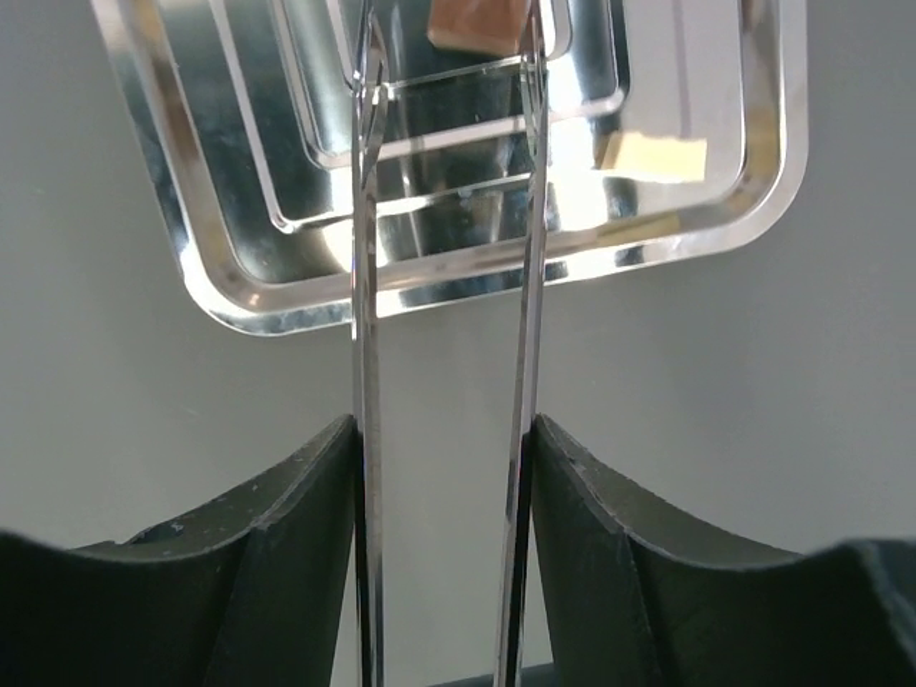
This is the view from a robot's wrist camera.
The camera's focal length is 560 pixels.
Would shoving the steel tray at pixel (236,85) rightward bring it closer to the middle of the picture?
Yes.
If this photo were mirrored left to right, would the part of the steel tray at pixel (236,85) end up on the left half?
No.
